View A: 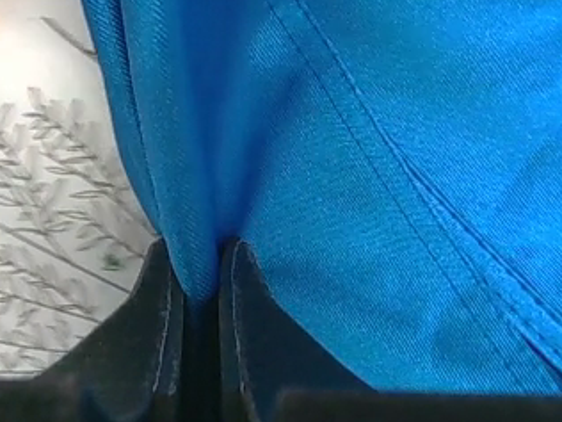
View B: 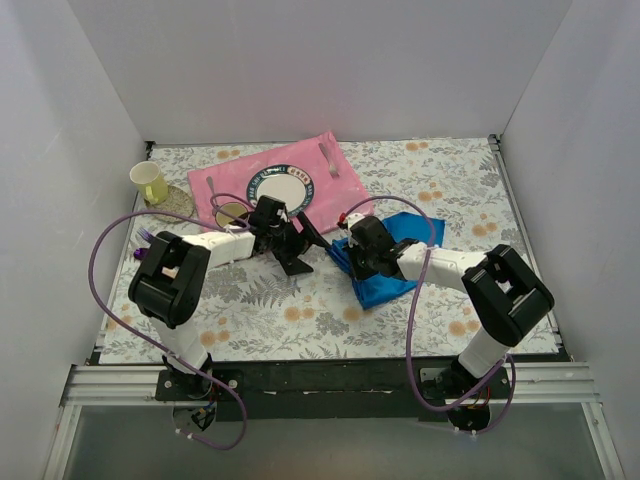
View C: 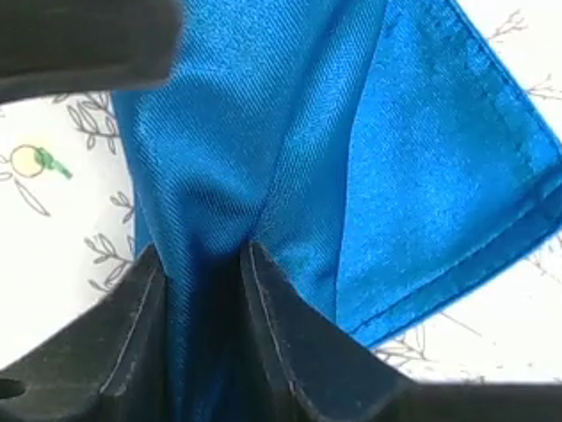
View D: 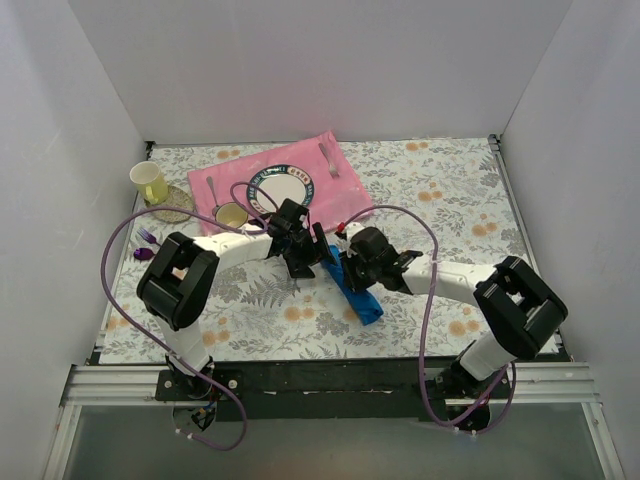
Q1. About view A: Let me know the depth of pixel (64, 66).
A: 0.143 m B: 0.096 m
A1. A

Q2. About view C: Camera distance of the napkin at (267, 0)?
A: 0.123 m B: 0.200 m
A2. A

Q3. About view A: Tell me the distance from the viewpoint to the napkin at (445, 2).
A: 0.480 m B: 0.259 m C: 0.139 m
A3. C

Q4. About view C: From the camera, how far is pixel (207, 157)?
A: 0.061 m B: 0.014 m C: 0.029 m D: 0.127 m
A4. D

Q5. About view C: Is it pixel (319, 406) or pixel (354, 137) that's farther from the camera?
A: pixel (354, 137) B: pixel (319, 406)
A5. A

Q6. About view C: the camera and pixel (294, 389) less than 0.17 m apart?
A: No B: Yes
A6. B

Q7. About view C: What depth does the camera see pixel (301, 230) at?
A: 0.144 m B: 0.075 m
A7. A

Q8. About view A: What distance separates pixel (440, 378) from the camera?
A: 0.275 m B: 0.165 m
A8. B

